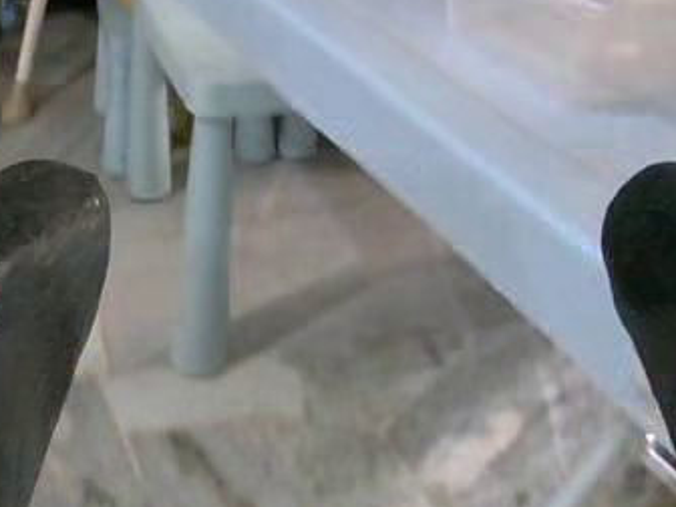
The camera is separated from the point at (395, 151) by 32.1 cm.
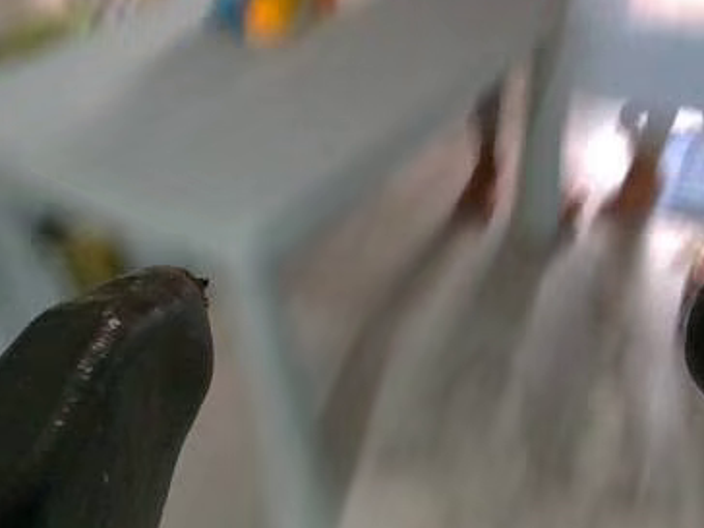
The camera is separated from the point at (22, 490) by 6.3 cm.
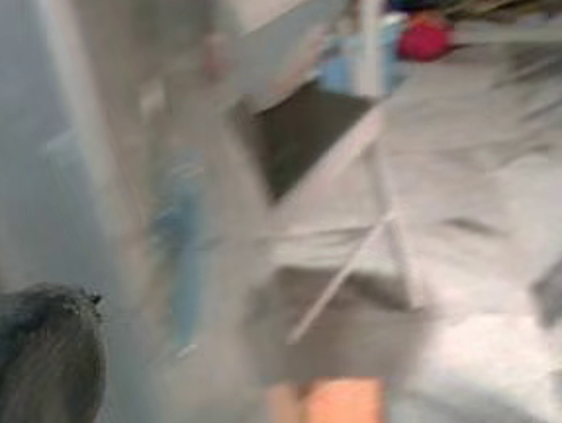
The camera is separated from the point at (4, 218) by 19.7 cm.
